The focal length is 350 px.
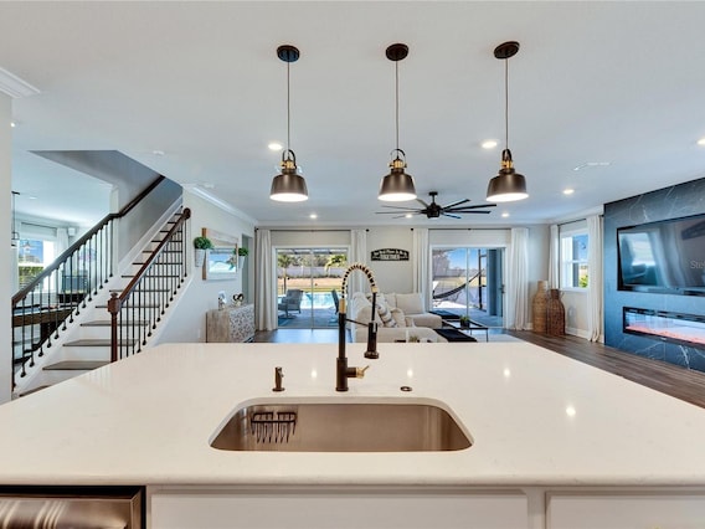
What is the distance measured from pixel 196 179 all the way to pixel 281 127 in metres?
2.15

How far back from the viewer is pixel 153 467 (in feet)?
2.64

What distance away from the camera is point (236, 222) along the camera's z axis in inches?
269

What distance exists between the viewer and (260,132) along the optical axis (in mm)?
2879

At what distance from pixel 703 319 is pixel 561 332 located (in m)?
2.95

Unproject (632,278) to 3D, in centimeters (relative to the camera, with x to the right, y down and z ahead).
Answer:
(443, 22, 579)

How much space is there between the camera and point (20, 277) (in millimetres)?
7211

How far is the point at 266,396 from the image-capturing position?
130cm

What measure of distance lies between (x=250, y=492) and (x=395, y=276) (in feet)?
25.4

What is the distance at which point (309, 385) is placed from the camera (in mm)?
1422

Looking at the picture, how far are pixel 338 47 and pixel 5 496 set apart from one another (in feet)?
6.83

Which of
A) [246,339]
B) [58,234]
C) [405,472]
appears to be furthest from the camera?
[58,234]

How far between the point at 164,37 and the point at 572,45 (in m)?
2.06

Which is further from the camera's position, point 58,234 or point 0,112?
point 58,234

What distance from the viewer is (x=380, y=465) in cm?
85

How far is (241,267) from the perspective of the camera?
7.01 metres

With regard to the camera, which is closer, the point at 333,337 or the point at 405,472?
the point at 405,472

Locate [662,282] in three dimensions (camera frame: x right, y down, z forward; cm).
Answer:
(445, 26, 527)

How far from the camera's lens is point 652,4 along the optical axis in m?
1.59

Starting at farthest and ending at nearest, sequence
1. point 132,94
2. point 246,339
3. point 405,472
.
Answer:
1. point 246,339
2. point 132,94
3. point 405,472

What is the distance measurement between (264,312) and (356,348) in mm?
6478

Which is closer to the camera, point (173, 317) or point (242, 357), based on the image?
point (242, 357)

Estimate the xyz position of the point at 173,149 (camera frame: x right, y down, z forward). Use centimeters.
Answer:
(-173, -110, 331)
